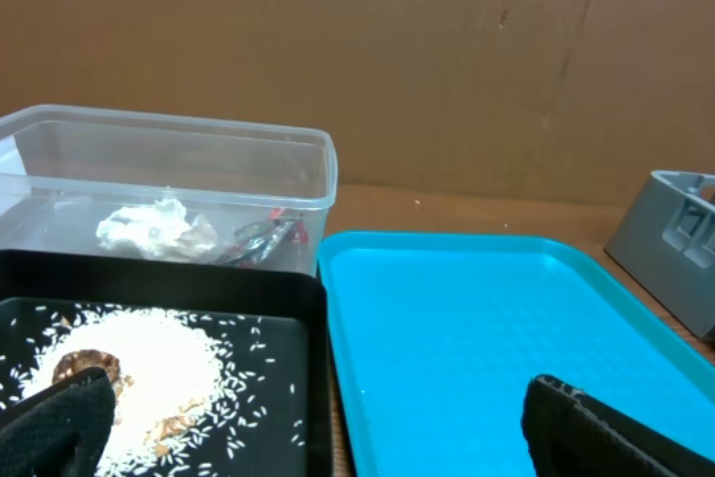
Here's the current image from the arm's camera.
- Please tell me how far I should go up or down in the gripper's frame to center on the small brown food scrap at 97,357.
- down: 108 mm
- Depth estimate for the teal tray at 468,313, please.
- 389 mm
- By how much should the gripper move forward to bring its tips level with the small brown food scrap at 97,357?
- 133 mm
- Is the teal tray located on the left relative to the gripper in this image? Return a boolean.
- false
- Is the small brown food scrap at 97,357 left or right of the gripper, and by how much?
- left: 137 mm
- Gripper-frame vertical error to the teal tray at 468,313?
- down: 159 mm
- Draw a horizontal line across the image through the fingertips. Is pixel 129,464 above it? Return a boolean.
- false
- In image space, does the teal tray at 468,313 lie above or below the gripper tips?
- above
